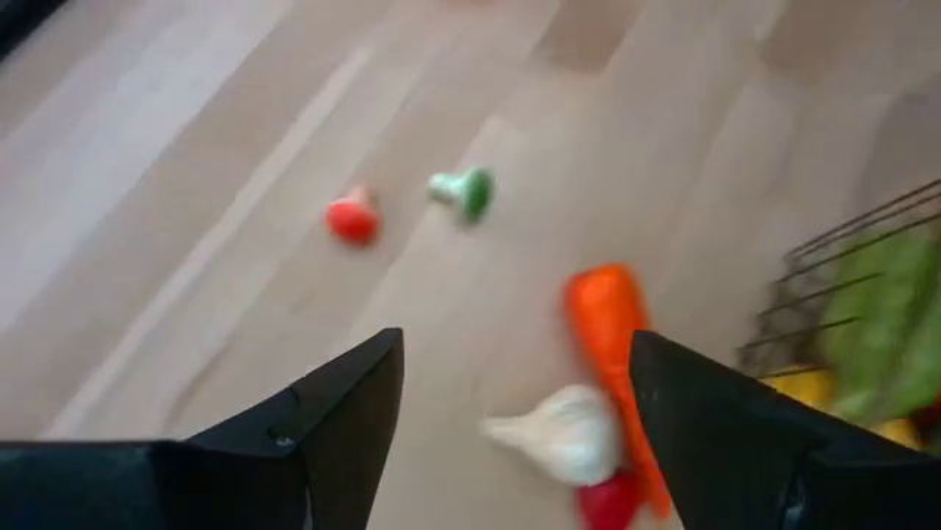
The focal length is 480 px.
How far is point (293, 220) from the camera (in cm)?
25.9
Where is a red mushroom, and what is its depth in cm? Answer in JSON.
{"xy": [350, 218], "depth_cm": 24.3}
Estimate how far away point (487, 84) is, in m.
0.297
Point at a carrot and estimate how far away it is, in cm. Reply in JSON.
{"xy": [606, 339], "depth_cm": 24.1}
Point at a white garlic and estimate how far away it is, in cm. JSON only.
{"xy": [566, 433], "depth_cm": 22.3}
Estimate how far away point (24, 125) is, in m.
0.248
